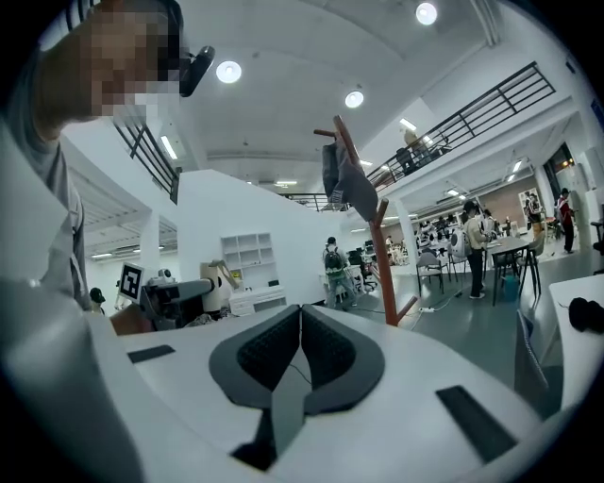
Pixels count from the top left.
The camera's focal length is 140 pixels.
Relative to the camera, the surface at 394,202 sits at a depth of 3.89 m.
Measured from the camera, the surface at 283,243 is 3.07 m away.
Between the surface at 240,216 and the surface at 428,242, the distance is 4.87 m.
